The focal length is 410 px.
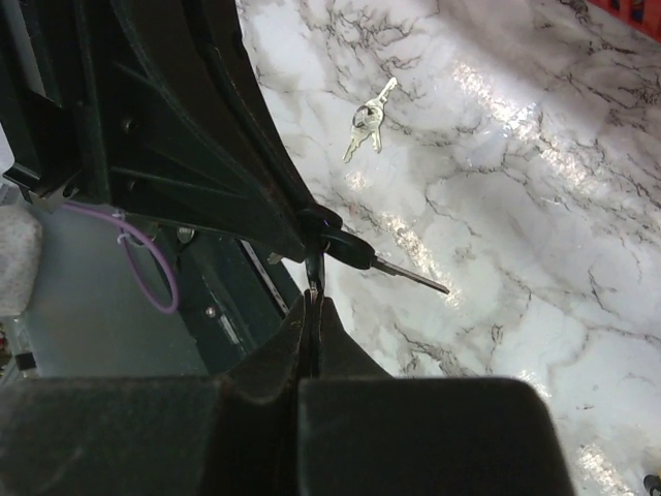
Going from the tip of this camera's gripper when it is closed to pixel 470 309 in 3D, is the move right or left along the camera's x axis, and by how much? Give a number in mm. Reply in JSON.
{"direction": "right", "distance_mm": 109}

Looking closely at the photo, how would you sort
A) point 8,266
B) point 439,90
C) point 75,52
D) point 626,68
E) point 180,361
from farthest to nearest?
point 8,266 → point 180,361 → point 439,90 → point 626,68 → point 75,52

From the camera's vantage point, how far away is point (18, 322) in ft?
2.42

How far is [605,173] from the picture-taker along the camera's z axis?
257mm

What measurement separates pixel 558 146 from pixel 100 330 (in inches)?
23.90

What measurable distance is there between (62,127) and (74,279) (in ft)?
1.95

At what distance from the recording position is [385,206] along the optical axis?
34.2 centimetres

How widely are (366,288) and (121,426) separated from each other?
0.32 m

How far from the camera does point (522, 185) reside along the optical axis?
0.28 meters

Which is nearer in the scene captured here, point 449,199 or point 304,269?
point 449,199

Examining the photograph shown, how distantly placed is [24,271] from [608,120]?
80.7cm

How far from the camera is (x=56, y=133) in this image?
0.13m

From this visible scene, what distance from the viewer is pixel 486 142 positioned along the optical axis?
29.7 cm

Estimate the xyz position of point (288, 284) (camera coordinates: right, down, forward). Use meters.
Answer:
(-0.044, 0.034, 0.400)

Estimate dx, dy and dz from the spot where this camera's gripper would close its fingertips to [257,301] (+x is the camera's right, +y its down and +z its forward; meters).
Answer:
(-0.072, 0.033, 0.270)

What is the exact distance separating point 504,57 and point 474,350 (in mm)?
216

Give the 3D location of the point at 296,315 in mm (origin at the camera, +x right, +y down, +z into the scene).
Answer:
(-11, 19, 120)

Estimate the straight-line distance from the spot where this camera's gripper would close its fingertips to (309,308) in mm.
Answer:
22

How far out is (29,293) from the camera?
69.3 cm

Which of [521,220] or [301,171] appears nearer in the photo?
[521,220]

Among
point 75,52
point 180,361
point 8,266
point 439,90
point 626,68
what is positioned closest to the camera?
point 75,52

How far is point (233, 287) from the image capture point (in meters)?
0.44

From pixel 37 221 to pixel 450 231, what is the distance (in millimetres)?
698

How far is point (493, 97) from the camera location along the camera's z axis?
0.30 metres

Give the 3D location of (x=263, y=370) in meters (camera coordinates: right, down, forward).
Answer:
(-0.014, 0.024, 0.081)

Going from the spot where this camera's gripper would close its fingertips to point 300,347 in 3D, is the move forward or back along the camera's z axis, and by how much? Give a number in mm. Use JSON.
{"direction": "back", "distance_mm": 54}

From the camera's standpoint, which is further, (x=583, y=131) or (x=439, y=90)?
(x=439, y=90)
